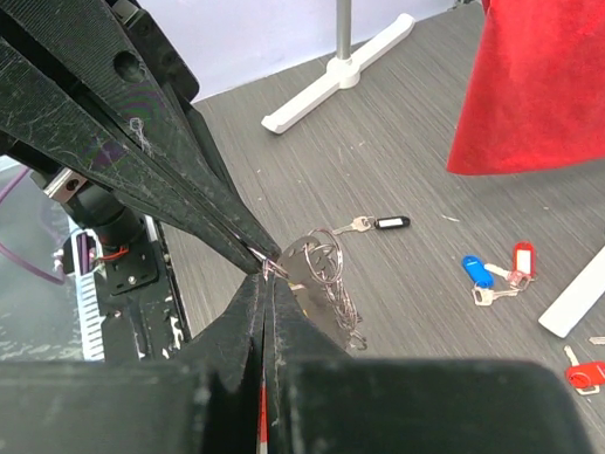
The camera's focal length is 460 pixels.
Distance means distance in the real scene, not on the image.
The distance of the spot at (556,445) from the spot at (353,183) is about 658 mm.
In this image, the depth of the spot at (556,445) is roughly 32 mm.
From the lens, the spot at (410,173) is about 679 mm away.
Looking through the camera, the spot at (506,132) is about 462 mm away.
